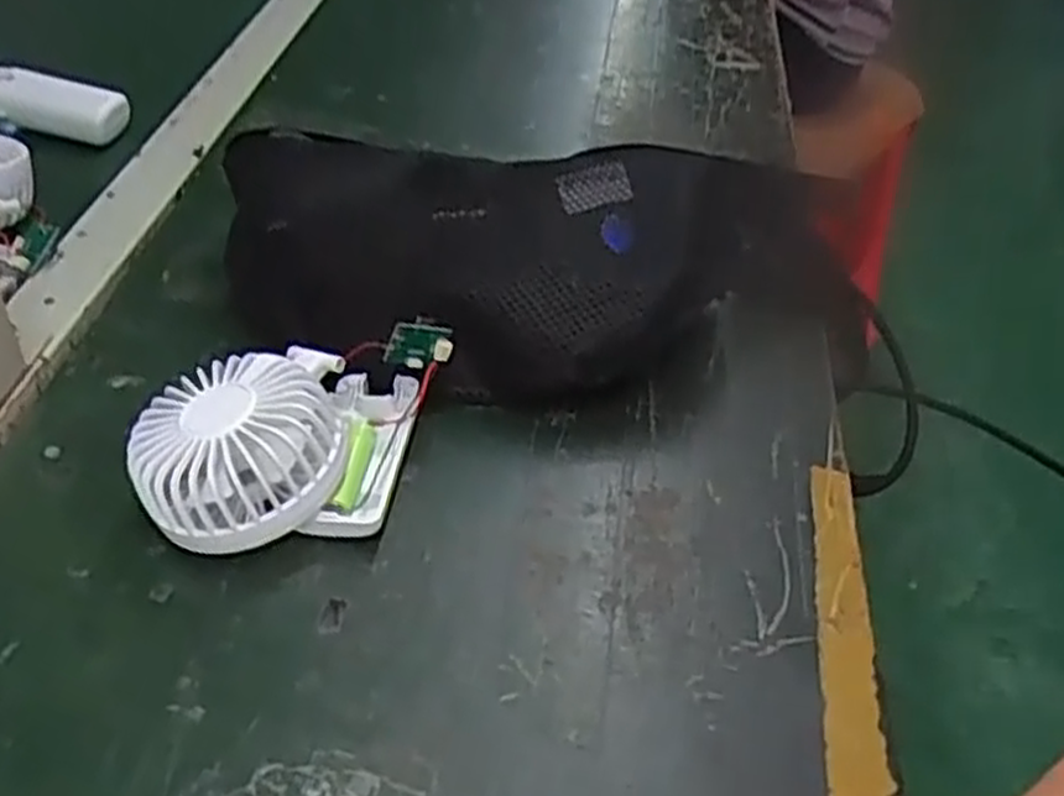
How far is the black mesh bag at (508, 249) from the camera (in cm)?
51.4
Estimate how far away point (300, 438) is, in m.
0.41
